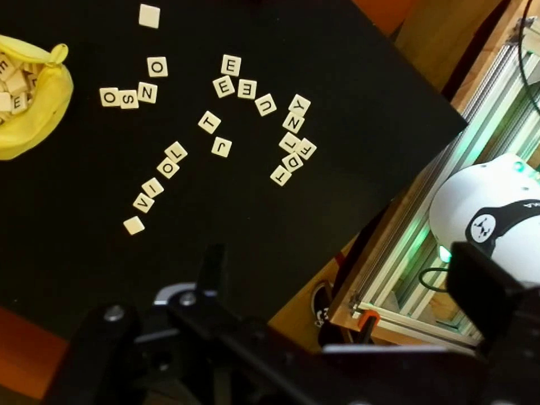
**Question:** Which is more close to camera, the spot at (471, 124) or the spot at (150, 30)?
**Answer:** the spot at (150, 30)

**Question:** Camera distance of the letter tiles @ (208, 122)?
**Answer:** approximately 44.7 centimetres

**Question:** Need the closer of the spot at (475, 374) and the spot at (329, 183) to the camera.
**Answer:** the spot at (475, 374)

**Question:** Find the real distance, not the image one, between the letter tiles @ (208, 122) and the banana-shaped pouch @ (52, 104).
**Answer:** approximately 15.5 centimetres

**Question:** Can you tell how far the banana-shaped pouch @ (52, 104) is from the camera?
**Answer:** approximately 40.3 centimetres

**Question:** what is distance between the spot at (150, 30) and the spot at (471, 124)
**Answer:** approximately 42.2 centimetres

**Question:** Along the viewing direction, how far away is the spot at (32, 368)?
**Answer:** approximately 60.5 centimetres

